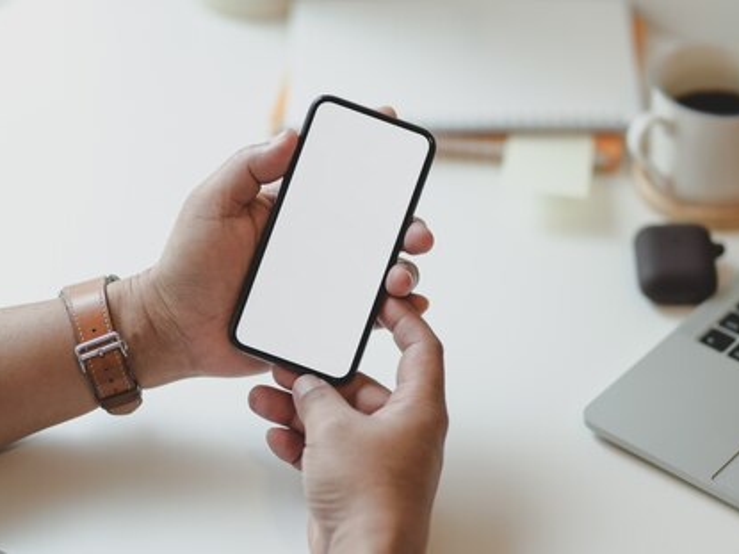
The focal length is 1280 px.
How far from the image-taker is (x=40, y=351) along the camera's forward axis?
886mm

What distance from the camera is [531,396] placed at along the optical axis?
2.97ft

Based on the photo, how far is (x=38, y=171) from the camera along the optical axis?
1103 mm

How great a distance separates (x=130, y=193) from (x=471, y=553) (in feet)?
1.48

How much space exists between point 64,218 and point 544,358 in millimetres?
411

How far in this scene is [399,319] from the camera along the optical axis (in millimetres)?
854

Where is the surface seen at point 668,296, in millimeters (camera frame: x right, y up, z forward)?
(224, -15, 952)

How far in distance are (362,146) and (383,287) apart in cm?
10

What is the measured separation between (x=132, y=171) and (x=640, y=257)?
0.43 metres

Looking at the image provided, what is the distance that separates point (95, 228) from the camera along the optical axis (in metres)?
1.05

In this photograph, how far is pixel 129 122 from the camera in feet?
3.76

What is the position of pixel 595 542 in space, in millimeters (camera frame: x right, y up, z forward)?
(143, -168, 806)

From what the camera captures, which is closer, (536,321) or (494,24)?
(536,321)

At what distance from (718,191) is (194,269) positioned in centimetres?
43

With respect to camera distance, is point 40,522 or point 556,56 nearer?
point 40,522

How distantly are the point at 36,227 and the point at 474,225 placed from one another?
1.16ft

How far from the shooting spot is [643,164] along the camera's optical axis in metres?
1.04

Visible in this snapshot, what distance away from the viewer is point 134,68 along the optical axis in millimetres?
1197

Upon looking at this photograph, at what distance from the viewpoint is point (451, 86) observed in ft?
3.66

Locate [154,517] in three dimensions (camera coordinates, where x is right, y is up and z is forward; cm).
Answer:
(-14, -15, 83)

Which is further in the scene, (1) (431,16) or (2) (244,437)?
(1) (431,16)
